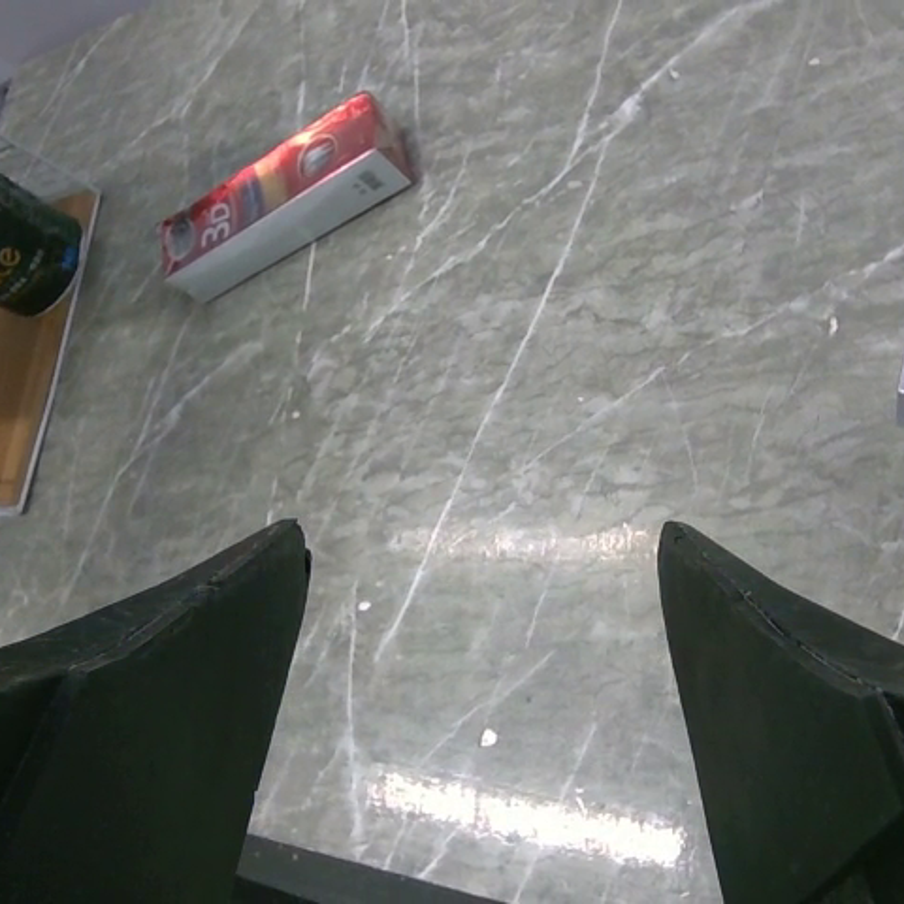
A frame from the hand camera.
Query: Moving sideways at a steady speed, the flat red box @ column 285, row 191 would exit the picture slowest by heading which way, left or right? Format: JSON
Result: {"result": "right"}
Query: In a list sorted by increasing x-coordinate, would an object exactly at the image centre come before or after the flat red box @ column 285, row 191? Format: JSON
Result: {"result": "after"}
